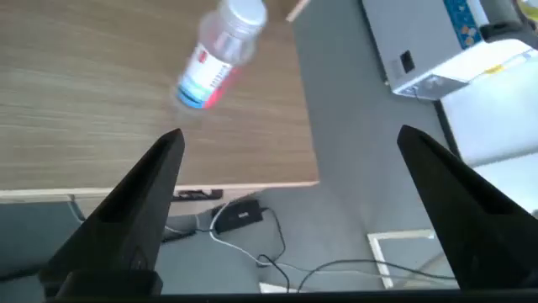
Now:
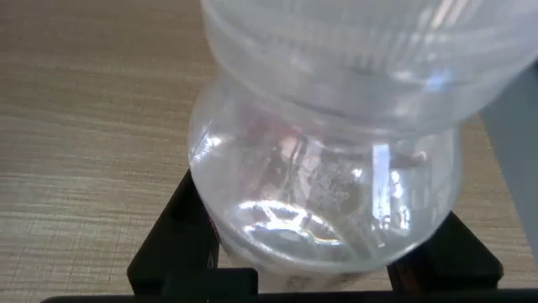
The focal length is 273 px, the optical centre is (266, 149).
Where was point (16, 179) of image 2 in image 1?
[31, 51]
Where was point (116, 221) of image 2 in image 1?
[100, 80]
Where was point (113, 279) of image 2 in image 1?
[105, 106]
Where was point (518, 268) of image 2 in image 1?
[299, 121]
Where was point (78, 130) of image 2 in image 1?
[63, 28]
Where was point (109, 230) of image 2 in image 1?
[98, 84]
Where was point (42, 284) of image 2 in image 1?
[66, 105]
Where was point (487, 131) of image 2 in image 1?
[298, 63]
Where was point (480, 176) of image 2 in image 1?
[290, 83]
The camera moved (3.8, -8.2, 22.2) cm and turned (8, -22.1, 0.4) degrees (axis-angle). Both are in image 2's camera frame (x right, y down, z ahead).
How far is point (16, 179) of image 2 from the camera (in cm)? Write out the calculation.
Same point in image 1: (31, 51)
Lens distortion: small
Without the rotation = (31, 51) rotated by (-8, 22.1, -0.4) degrees = (178, 108)
Shift in x = 178 - 16 = 162 px
Pixels from centre = 178 - 266 = -88 px
Depth = (focal length * move right - pixels from centre * move ahead) / shift = (273 * 3.8 - (-88) * 22.2) / 162 = (1037.4 - (-1953.6)) / 162 = 2991 / 162 = 18.5 cm
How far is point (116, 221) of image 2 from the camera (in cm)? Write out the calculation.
Same point in image 1: (100, 80)
Lens distortion: small
Without the rotation = (100, 80) rotated by (-8, 22.1, -0.4) degrees = (224, 127)
Shift in x = 224 - 116 = 108 px
Pixels from centre = 224 - 266 = -42 px
Depth = (focal length * move right - pixels from centre * move ahead) / shift = (273 * 3.8 - (-42) * 22.2) / 108 = (1037.4 - (-932.4)) / 108 = 1969.8 / 108 = 18.2 cm
